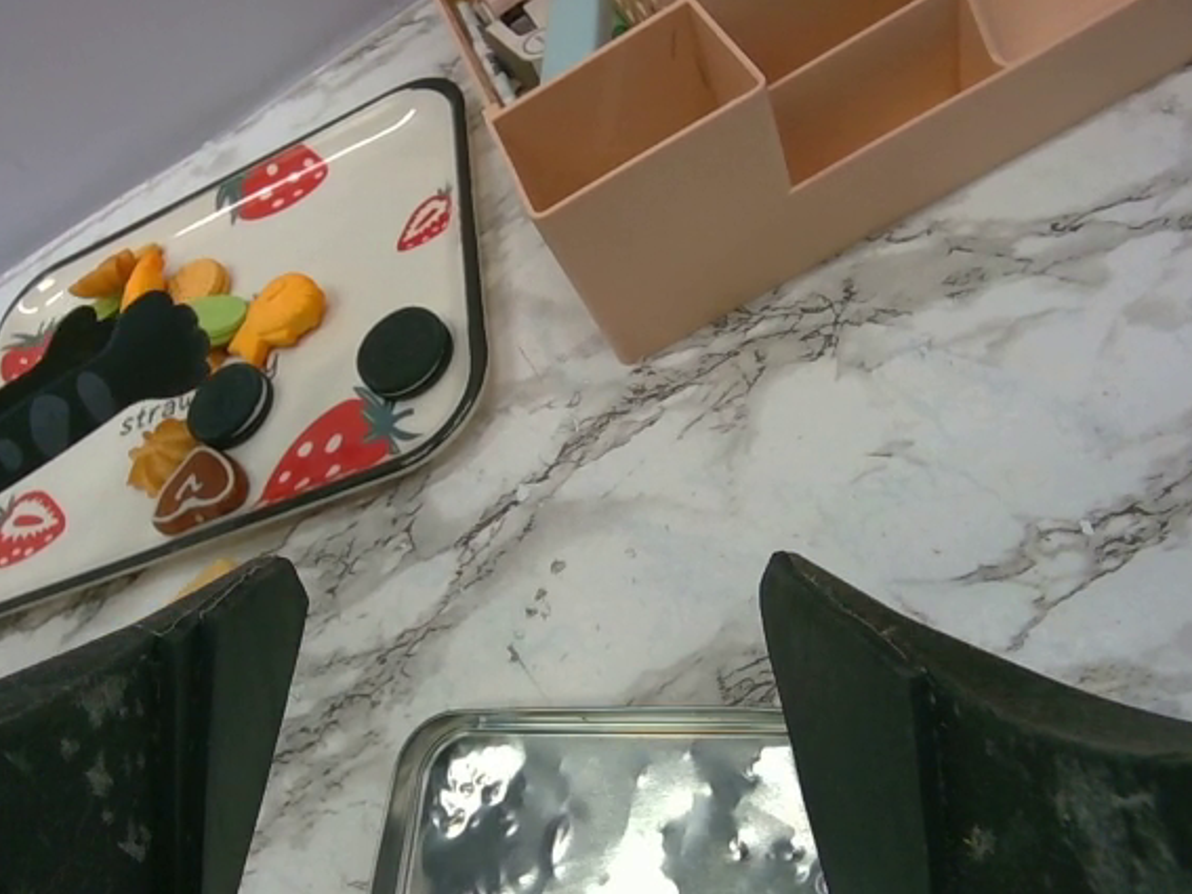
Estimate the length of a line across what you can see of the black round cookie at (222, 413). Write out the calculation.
Physical size ≈ 4.6 cm
Endpoints: (197, 439), (263, 372)
Size in pixels = √((263 − 197)² + (439 − 372)²) = 94 px
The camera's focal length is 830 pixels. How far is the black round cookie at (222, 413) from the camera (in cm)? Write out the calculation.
Distance from the camera = focal length × physical size / size in pixels = 830 × 4.6 / 94 = 40.6 cm
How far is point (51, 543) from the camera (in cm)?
43.4
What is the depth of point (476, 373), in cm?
34.4
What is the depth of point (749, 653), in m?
0.262
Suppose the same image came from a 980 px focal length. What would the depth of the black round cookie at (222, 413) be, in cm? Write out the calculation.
Distance from the camera = focal length × physical size / size in pixels = 980 × 4.6 / 94 = 48.0 cm
